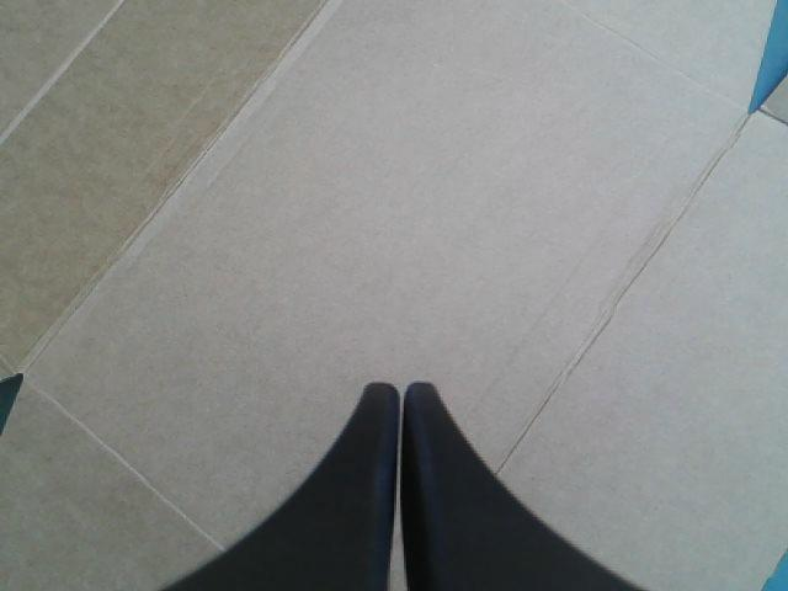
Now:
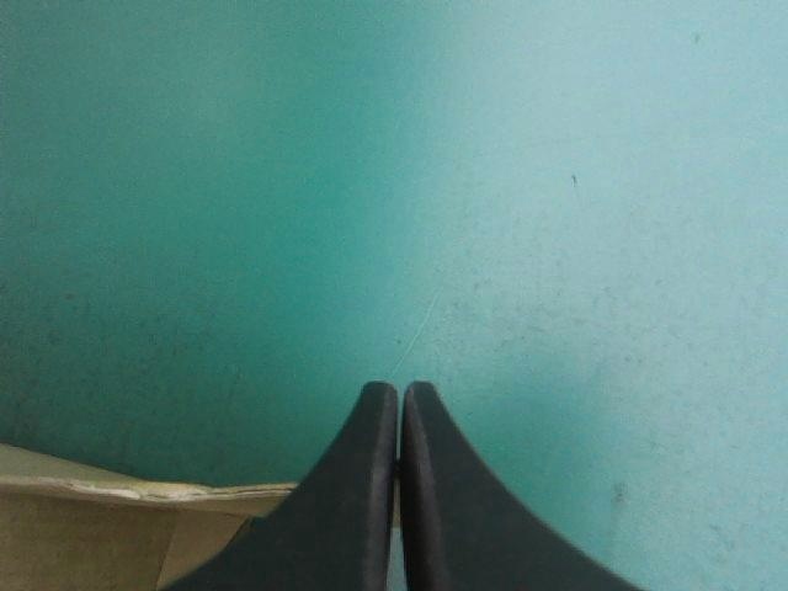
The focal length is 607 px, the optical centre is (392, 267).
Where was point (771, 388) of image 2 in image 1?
out of view
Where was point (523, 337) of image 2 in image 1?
out of view
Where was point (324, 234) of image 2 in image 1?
out of view
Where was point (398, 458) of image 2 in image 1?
on the gripper
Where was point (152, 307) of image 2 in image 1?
out of view
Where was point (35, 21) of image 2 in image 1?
out of view
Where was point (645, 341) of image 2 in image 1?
out of view
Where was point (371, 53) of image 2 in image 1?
out of view
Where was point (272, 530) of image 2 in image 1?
on the gripper
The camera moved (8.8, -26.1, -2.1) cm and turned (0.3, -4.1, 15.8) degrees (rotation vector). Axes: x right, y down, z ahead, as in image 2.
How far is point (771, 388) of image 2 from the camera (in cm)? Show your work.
Match in image 1: out of view, so can't triangulate
Estimated depth ≈ 26.3 cm
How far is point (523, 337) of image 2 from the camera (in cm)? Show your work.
Match in image 1: out of view, so can't triangulate
Estimated depth ≈ 29.0 cm
